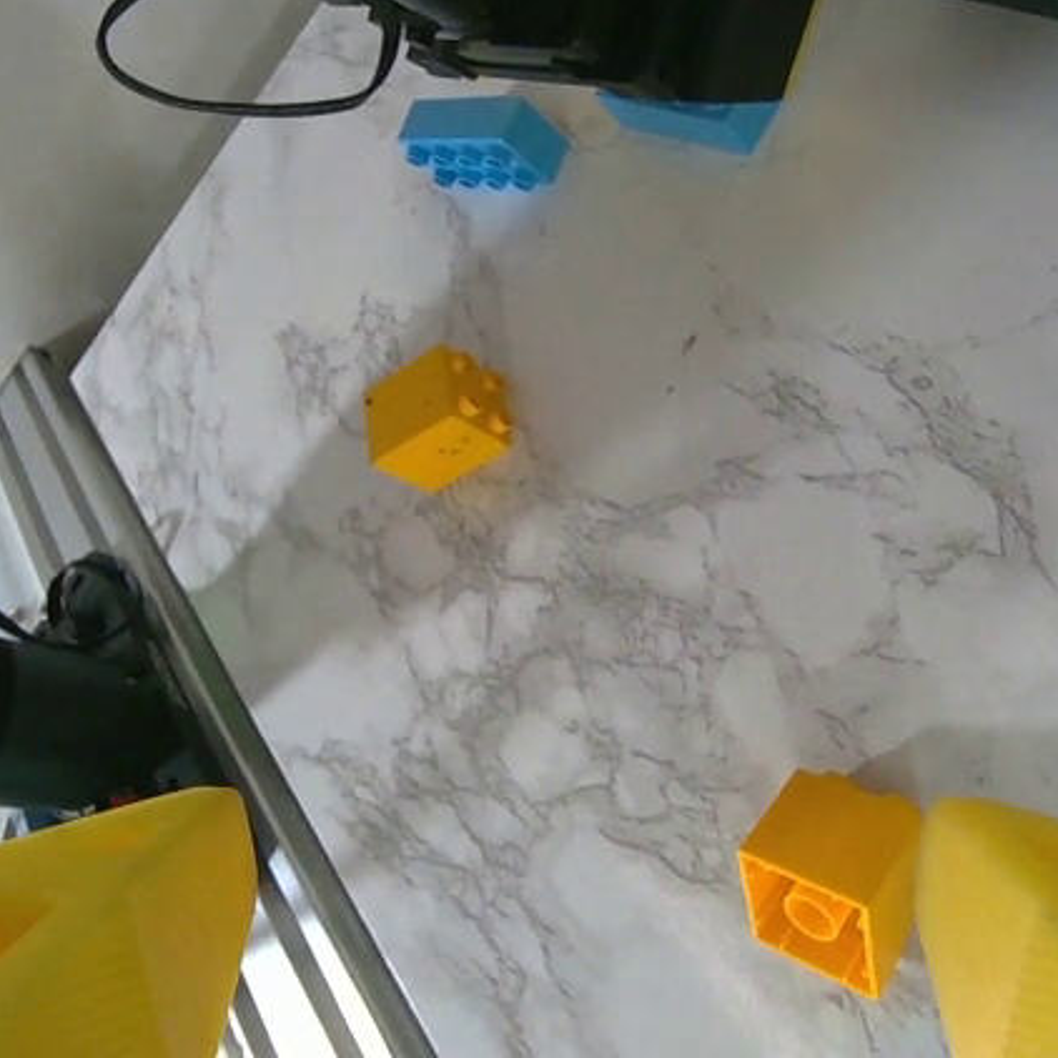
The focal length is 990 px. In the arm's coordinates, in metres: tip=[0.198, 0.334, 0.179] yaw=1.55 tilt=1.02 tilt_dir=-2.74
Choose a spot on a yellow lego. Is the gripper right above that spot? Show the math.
Yellow lego: pixel (831, 878)
Spot straight below the gripper: (1012, 907)
Offset right in the picture: about -0.029 m
Offset up in the picture: about 0.005 m
Picture right, in the arm's axes = (cos(yaw), sin(yaw)) = (cos(1.55), sin(1.55)) = (0.021, 1.000)
Picture up, in the arm's axes = (-sin(yaw), cos(yaw)) = (-1.000, 0.021)
Move = offset right * picture right + offset up * picture up = -0.029 * (0.021, 1.000) + 0.005 * (-1.000, 0.021) = (-0.006, -0.029) m
Target = tip + move = (0.198, 0.334) + (-0.006, -0.029) = (0.192, 0.305) m
Length of the move = sqrt((-0.006)^2 + (-0.029)^2) = 0.030 m
Lined up (within 0.02 m)? 0.030 >= 0.02, so no
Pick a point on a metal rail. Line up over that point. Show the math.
Metal rail: pixel (224, 703)
Spot straight below the gripper: (1012, 907)
Offset right in the picture: about -0.287 m
Offset up in the picture: about 0.080 m
Picture right, in the arm's axes = (cos(yaw), sin(yaw)) = (cos(1.55), sin(1.55)) = (0.021, 1.000)
Picture up, in the arm's axes = (-sin(yaw), cos(yaw)) = (-1.000, 0.021)
Move = offset right * picture right + offset up * picture up = -0.287 * (0.021, 1.000) + 0.080 * (-1.000, 0.021) = (-0.086, -0.285) m
Target = tip + move = (0.198, 0.334) + (-0.086, -0.285) = (0.112, 0.049) m
Length of the move = sqrt((-0.086)^2 + (-0.285)^2) = 0.298 m
Already lined up (within 0.02 m)? 0.298 >= 0.02, so no
